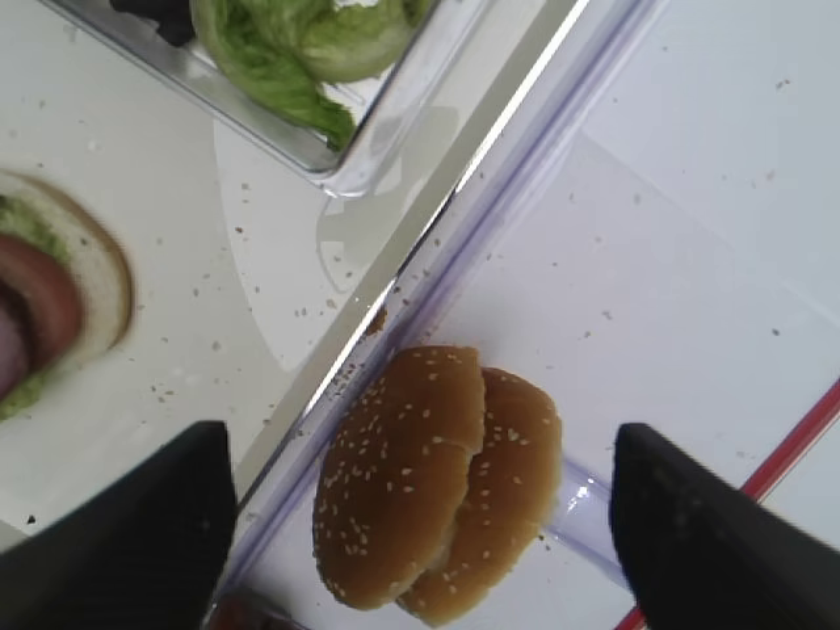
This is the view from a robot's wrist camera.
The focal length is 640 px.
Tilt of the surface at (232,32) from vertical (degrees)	85°
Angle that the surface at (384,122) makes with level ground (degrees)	33°
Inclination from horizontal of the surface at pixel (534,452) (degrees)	35°
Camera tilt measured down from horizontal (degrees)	74°
